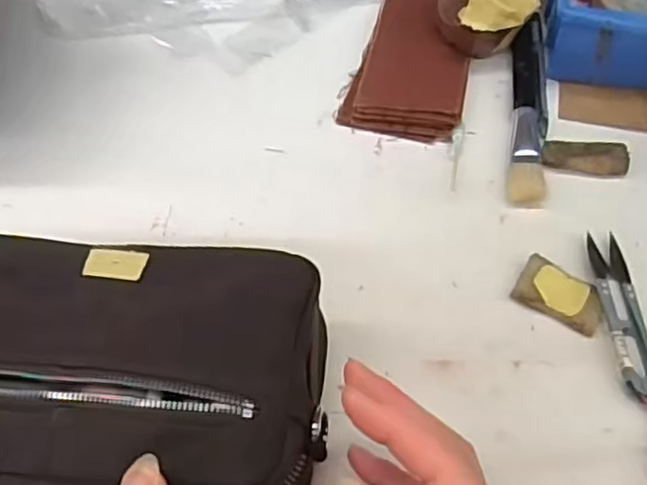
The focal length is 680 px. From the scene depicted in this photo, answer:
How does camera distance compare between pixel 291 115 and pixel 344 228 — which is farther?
pixel 291 115

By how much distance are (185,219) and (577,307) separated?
9.21 inches

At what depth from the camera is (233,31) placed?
529 millimetres

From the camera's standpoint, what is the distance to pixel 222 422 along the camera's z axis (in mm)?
260

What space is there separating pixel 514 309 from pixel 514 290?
0.037ft

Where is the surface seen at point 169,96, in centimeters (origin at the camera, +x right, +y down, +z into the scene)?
(-11.1, -10.5, 49.6)

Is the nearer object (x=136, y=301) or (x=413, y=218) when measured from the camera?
(x=136, y=301)

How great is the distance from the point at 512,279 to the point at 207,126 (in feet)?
0.758

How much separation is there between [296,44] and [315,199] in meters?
0.156

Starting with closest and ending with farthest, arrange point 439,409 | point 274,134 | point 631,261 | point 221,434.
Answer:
point 221,434, point 439,409, point 631,261, point 274,134

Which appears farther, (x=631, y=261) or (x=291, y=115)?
(x=291, y=115)

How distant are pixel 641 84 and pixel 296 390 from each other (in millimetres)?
345

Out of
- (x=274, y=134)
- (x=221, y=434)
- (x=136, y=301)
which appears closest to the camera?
(x=221, y=434)

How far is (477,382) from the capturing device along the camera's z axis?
34.9 cm

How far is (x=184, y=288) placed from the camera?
0.298 m

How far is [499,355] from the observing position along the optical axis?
358 mm

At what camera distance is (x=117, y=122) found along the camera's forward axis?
0.483 m

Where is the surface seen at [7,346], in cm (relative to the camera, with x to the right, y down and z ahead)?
(-12.9, 4.2, 28.1)

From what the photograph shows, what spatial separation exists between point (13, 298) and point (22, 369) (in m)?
0.039

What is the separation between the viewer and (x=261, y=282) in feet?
0.983

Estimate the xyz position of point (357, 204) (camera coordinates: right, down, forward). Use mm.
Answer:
(21, -23, 425)

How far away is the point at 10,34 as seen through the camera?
52.5cm

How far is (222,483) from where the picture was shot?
0.830 feet
